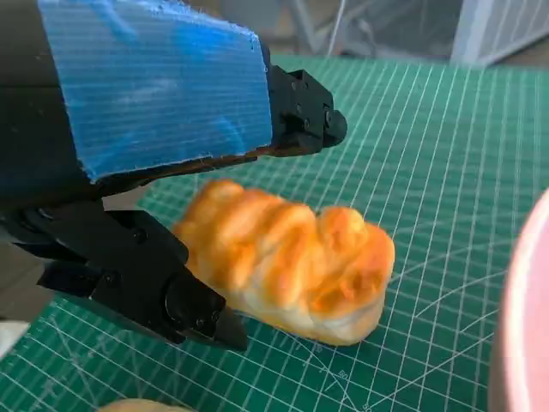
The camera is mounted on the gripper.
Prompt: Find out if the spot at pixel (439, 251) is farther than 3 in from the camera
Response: yes

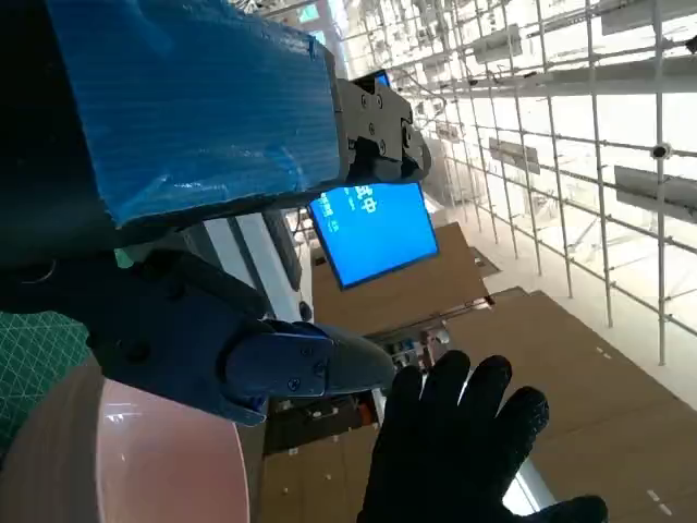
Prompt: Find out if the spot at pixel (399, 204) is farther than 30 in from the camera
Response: yes

